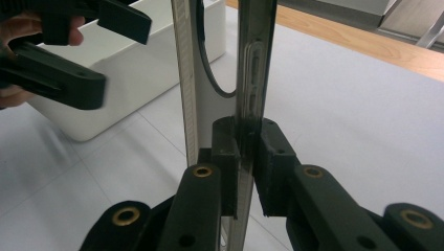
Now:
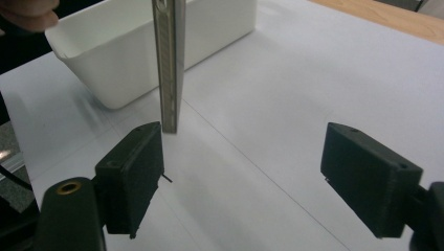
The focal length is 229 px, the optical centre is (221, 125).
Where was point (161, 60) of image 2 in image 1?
moved
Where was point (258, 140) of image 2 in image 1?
hidden
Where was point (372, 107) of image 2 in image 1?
[339, 128]
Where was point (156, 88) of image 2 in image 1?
[126, 117]
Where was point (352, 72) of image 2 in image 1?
[319, 94]
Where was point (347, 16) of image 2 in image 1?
[312, 38]
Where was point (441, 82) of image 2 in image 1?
[399, 101]
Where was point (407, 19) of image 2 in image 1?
[367, 40]
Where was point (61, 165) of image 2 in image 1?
[22, 207]
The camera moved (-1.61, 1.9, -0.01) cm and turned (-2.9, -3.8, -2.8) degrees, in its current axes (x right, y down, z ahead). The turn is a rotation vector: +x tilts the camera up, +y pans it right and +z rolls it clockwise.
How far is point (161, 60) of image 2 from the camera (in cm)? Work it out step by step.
In image 1: it moved, so can't triangulate
Depth ≈ 15.1 cm
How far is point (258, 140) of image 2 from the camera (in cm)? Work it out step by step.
In image 1: hidden, so can't triangulate
Depth ≈ 25.4 cm
